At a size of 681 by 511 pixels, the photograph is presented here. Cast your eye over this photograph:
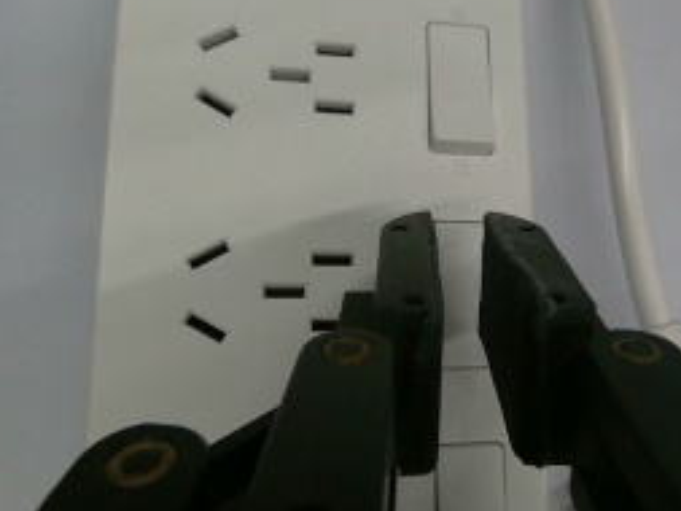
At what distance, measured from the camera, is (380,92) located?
0.399 feet

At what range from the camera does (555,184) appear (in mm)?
146

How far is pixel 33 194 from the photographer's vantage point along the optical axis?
13.8 centimetres

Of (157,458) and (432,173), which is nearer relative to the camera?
(157,458)

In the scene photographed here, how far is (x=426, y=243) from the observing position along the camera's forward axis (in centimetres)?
8.9

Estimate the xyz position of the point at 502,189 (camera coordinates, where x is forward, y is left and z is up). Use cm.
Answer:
(12.0, -3.4, 1.4)

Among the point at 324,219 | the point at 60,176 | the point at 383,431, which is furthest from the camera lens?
the point at 60,176

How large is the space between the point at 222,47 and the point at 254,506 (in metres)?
0.095

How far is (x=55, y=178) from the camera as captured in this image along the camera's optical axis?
13.9cm

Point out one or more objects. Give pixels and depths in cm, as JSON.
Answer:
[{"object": "strip", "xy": [305, 149], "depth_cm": 11.9}]

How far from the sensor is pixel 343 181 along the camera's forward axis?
4.64 inches

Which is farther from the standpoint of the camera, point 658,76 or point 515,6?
point 658,76

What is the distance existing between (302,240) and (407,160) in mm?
27

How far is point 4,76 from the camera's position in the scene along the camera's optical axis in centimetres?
14.2

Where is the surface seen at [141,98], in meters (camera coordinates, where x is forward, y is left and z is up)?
(0.118, 0.038, 0.030)

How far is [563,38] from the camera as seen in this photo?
0.153m

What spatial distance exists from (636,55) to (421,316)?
126 mm

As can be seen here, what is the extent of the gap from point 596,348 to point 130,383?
0.080 meters
